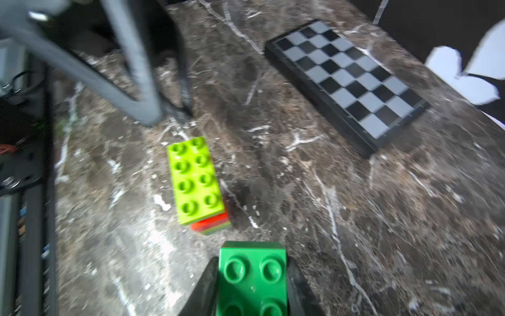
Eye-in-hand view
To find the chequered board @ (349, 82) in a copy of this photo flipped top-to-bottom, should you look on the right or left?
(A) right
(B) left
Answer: A
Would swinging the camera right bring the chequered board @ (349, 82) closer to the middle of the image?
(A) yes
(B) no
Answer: A
